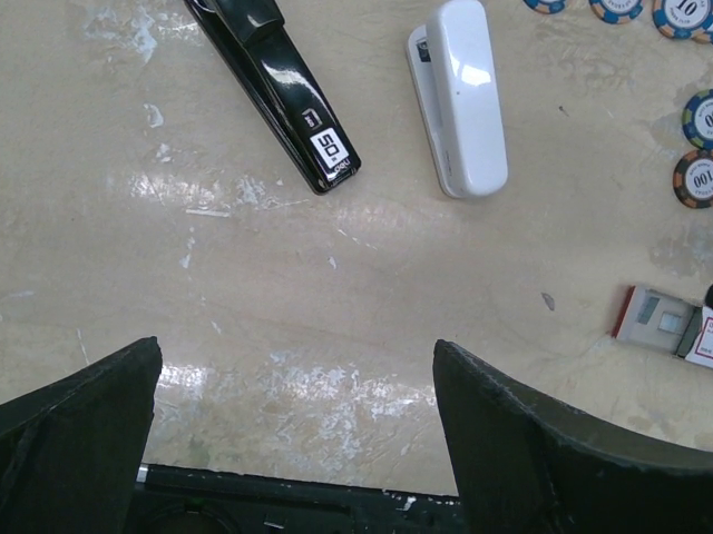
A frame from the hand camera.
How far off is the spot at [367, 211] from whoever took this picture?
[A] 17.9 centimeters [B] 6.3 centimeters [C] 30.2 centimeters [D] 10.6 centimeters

C

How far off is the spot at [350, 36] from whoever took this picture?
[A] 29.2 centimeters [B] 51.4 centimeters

A

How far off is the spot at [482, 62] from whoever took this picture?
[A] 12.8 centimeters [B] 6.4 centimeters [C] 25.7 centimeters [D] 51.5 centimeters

C

